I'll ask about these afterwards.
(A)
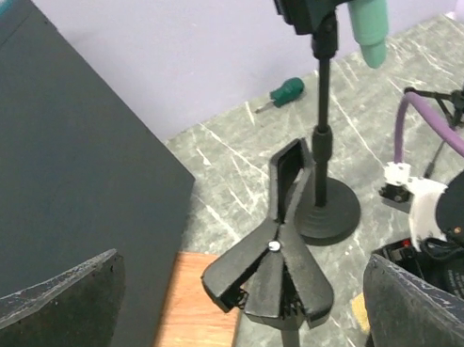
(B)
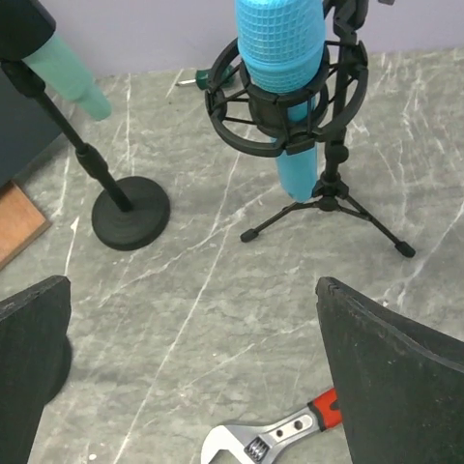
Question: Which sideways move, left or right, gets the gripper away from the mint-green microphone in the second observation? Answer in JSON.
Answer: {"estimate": "right"}

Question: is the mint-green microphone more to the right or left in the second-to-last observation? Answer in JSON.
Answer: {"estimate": "right"}

